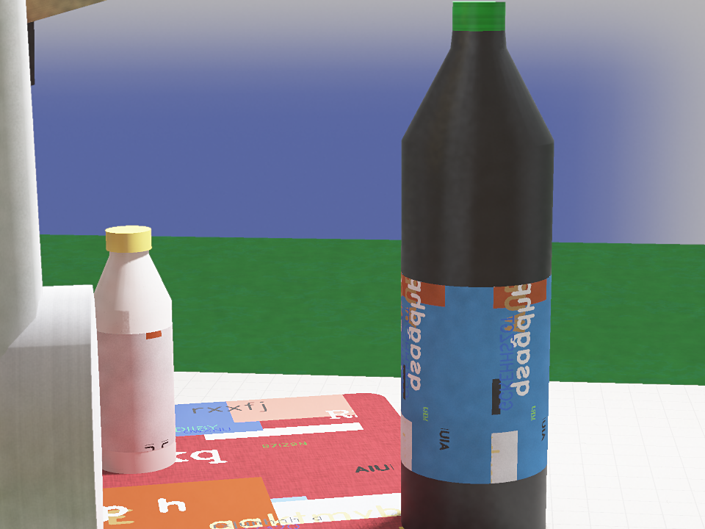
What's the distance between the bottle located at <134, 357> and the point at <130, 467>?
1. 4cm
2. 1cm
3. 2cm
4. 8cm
4
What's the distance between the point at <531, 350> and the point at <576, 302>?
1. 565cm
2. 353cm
2
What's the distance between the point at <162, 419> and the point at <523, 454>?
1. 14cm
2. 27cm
2
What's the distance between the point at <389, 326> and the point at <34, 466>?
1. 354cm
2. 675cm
1
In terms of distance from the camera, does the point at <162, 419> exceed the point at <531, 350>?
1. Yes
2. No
1
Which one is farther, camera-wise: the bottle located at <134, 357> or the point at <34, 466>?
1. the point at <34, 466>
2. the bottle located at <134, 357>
2
